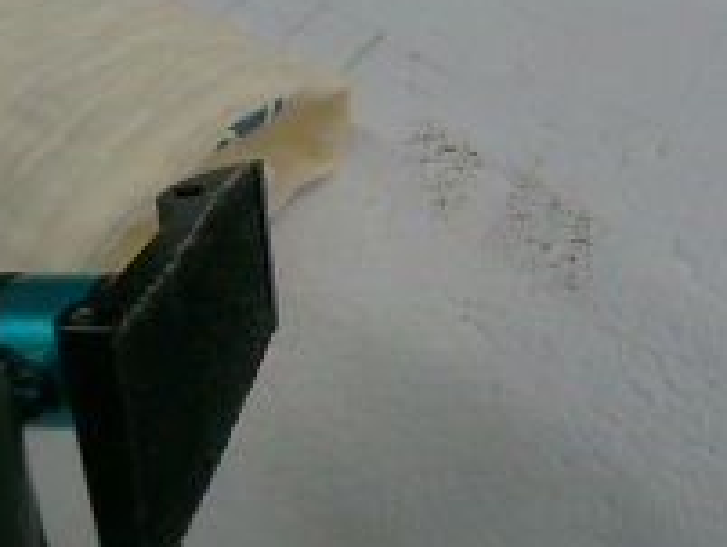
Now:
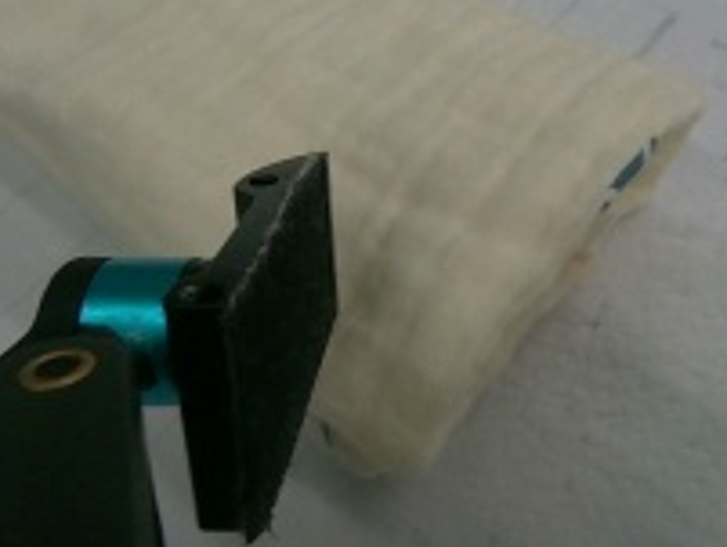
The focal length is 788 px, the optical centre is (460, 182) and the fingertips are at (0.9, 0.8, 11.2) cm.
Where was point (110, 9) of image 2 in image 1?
out of view
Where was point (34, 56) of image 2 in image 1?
out of view
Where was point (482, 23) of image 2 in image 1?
[174, 24]
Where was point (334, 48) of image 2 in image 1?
[36, 39]
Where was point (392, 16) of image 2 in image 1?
[95, 17]
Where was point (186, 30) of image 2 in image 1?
out of view
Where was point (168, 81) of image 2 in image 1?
out of view
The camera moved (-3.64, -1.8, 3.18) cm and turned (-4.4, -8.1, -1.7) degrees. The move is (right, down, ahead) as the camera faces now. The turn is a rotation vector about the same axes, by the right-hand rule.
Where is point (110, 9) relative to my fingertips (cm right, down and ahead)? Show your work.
In image 1: out of view, so can't triangulate
Depth ≈ 14.2 cm
Right of the camera = (x - centre x) * depth / focal length = (110 - 460) * 14.2 / 788 = -6.3 cm
Down from the camera = (y - centre y) * depth / focal length = (9 - 182) * 14.2 / 788 = -3.1 cm
From the fingertips = (right, down, depth) - fingertips = (-6.3, -3.1, 14.2) - (0.9, 0.8, 11.2) = (-7.2, -3.9, 3.0) cm
Between the fingers? no
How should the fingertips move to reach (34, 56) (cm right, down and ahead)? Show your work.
In image 1: out of view, so can't triangulate
Depth ≈ 13.9 cm
Right of the camera = (x - centre x) * depth / focal length = (34 - 460) * 13.9 / 788 = -7.5 cm
Down from the camera = (y - centre y) * depth / focal length = (56 - 182) * 13.9 / 788 = -2.2 cm
From the fingertips = (right, down, depth) - fingertips = (-7.5, -2.2, 13.9) - (0.9, 0.8, 11.2) = (-8.4, -3.0, 2.7) cm
Between the fingers? no
